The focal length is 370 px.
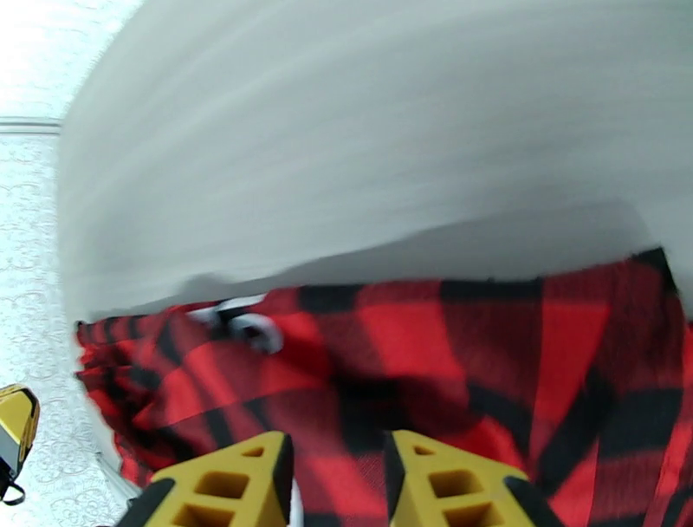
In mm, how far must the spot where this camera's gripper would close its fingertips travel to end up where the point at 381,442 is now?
51

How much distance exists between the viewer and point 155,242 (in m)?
0.28

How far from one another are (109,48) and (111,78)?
0.265ft

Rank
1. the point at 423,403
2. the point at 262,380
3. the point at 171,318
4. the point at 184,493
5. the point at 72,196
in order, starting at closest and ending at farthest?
the point at 184,493 < the point at 423,403 < the point at 262,380 < the point at 171,318 < the point at 72,196

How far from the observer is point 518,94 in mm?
126

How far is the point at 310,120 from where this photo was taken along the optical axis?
0.18m

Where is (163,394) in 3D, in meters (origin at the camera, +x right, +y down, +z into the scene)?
(-0.143, 0.100, 0.247)

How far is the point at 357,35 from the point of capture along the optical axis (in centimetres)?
16.2

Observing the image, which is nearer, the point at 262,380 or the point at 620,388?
the point at 620,388

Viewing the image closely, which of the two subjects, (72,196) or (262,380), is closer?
(262,380)

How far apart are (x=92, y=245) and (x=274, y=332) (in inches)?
13.91

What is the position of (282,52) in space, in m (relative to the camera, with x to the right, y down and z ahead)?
(-0.038, -0.129, 0.188)

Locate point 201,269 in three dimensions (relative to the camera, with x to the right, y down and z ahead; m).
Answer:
(-0.101, 0.001, 0.243)

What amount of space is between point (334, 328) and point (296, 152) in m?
0.10

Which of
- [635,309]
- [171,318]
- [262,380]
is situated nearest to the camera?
[635,309]

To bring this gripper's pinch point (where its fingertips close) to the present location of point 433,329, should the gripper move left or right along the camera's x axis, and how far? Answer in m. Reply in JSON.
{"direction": "right", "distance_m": 0.031}

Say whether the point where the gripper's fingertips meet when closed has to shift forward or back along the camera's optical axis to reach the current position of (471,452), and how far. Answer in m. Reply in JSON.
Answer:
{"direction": "forward", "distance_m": 0.033}

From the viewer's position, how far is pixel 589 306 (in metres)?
0.10

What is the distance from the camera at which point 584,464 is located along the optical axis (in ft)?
0.34

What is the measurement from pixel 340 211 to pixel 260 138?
72mm

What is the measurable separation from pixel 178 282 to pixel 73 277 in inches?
13.96

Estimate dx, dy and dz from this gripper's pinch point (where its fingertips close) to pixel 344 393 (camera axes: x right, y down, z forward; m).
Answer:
(-0.003, 0.007, 0.066)

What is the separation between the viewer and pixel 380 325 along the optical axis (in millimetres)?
145

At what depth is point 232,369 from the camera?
7.04 inches

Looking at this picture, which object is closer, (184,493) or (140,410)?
(184,493)

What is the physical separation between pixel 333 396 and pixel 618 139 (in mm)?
165

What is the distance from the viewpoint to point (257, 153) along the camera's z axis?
205 millimetres
